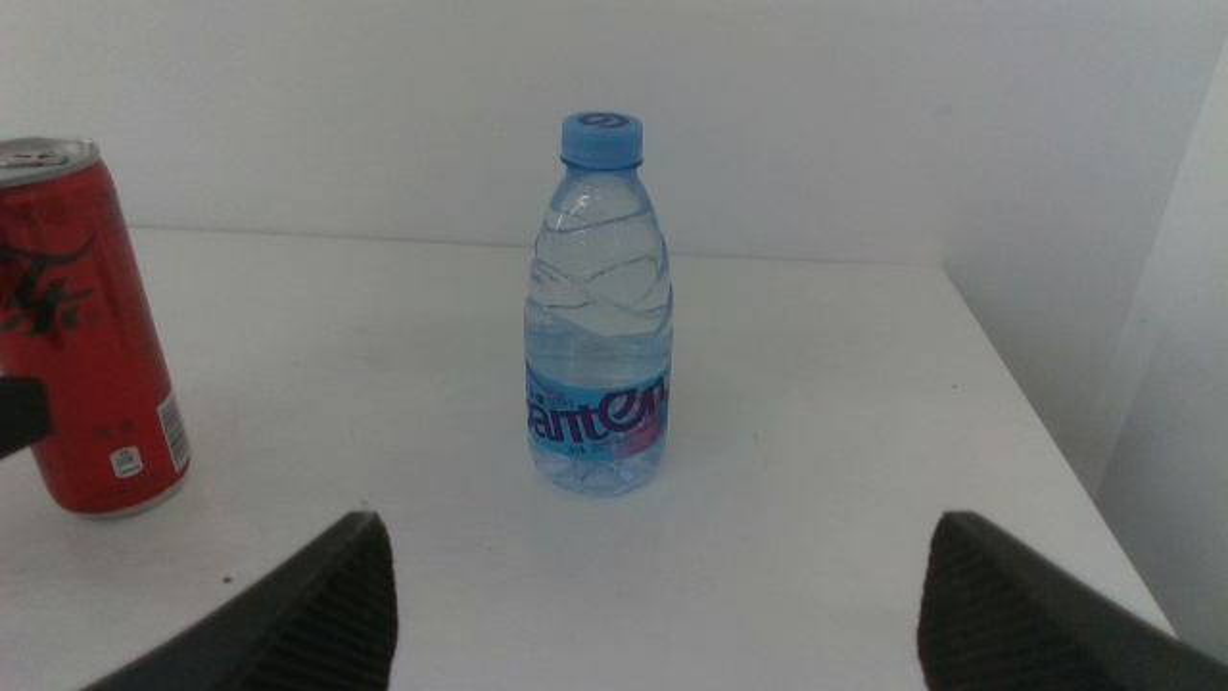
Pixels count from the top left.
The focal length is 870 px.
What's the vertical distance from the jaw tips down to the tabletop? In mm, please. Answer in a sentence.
The tool tip's height over the tabletop is 167 mm.
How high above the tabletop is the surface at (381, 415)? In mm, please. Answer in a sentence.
The surface at (381, 415) is 0 mm above the tabletop.
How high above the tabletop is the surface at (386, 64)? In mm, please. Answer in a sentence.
Measured up from the tabletop, the surface at (386, 64) is at 124 mm.
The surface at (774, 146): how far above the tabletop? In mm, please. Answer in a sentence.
Measured up from the tabletop, the surface at (774, 146) is at 84 mm.
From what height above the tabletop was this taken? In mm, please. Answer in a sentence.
The camera is 252 mm above the tabletop.
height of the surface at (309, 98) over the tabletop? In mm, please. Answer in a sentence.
Relative to the tabletop, the height of the surface at (309, 98) is 98 mm.
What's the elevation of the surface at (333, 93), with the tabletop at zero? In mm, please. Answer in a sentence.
Measured up from the tabletop, the surface at (333, 93) is at 102 mm.
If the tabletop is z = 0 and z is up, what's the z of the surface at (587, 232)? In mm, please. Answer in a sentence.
Relative to the tabletop, the height of the surface at (587, 232) is 127 mm.
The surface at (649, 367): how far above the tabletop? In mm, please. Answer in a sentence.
Measured up from the tabletop, the surface at (649, 367) is at 67 mm.
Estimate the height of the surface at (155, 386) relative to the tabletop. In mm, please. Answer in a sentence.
Relative to the tabletop, the height of the surface at (155, 386) is 53 mm.
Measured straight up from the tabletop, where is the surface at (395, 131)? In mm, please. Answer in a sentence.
The surface at (395, 131) is 78 mm above the tabletop.
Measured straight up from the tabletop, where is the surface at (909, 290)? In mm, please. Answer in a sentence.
Measured up from the tabletop, the surface at (909, 290) is at 0 mm.
